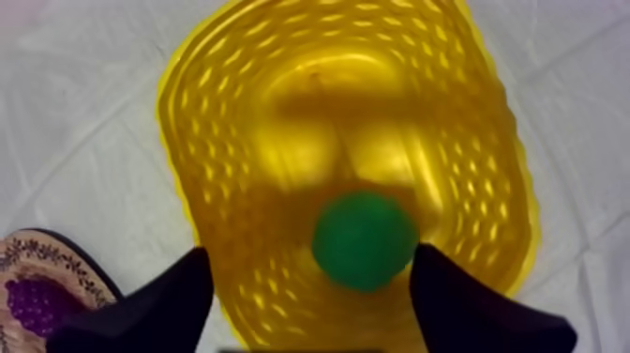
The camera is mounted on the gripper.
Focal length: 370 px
Seen from the camera, the pear @ (363, 239) lies at a depth of 22 centimetres.
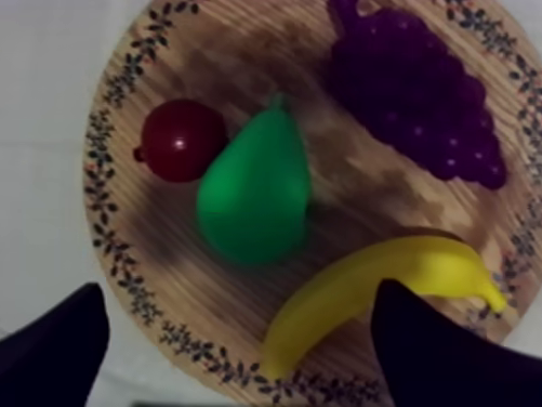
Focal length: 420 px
Seen from the camera, the spot at (437, 148) lies at a depth of 19 centimetres.
